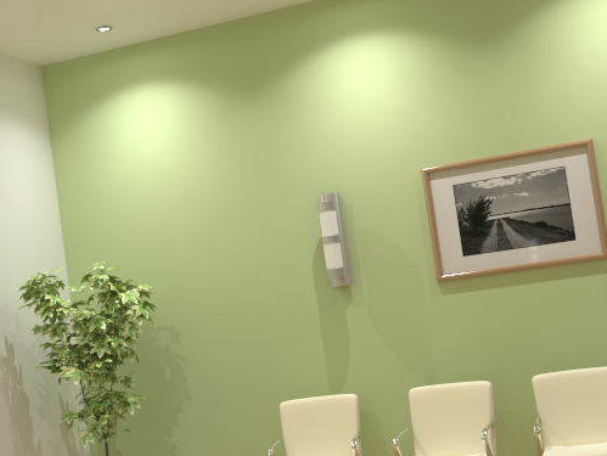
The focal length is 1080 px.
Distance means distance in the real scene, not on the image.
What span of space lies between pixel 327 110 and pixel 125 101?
1417 millimetres

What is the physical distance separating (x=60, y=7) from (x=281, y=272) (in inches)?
83.5

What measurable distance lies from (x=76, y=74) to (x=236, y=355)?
7.33 ft

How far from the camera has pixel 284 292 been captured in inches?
271

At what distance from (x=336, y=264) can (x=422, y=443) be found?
1190 mm

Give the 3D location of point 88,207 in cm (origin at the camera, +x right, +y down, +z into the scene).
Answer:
(-147, -14, 731)

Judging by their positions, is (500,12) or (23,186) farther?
(23,186)

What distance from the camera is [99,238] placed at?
287 inches

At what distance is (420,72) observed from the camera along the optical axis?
6.67 meters

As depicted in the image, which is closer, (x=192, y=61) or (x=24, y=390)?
(x=24, y=390)

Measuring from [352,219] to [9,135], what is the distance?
2279 mm

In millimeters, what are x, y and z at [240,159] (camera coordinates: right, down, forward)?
(-412, -440, 6997)

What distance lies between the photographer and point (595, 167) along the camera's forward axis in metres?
6.34

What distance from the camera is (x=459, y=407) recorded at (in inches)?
248

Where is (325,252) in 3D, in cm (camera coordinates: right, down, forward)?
(13, 15, 668)

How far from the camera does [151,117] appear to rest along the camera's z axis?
7.20 m

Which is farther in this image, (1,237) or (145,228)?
(145,228)

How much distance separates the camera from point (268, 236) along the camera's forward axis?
22.7 ft

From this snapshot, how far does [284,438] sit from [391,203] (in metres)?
1.59

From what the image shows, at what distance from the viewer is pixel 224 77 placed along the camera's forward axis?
23.1ft

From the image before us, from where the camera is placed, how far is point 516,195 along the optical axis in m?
6.48
